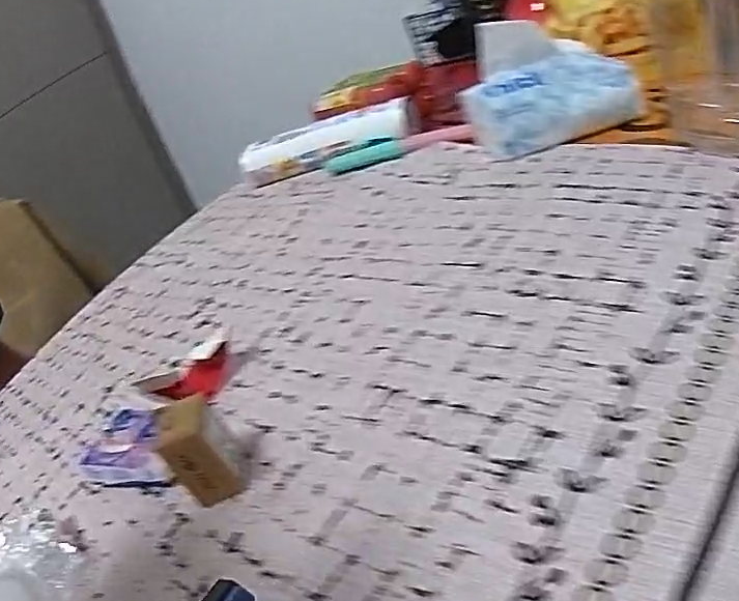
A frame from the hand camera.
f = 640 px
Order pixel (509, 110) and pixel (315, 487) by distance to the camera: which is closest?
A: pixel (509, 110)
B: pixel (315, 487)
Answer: B
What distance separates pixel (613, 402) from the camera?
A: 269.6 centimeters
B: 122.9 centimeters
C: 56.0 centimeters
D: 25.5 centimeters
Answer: D
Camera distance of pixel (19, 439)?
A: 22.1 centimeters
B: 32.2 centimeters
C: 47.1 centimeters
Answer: C
